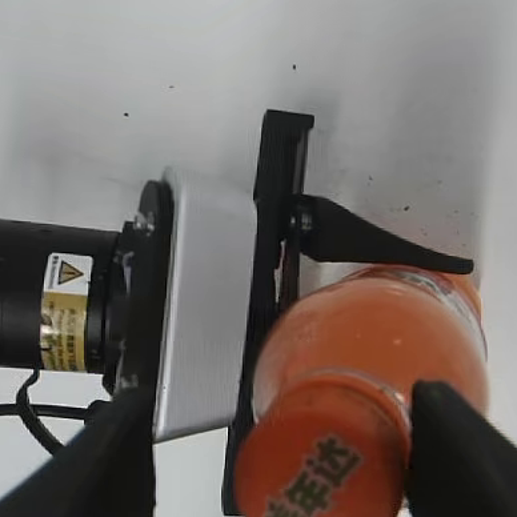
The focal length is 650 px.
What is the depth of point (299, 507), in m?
0.113
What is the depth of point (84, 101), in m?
0.375
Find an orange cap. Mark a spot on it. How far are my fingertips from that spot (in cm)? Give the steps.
Where the fingertips would meet: pixel (283, 433), depth ≈ 12.1 cm
Orange cap: pixel (323, 460), depth ≈ 11.2 cm
Ahead = object depth - fingertip depth = 11.2 - 12.1 = -0.9 cm
Right of the fingertips ≈ 0.7 cm
Down from the fingertips ≈ 0.3 cm
Straight-line distance = √(ahead² + right² + down²) = √((-0.9)² + 0.7² + 0.3²) = 1.2 cm
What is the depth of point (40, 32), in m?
0.376
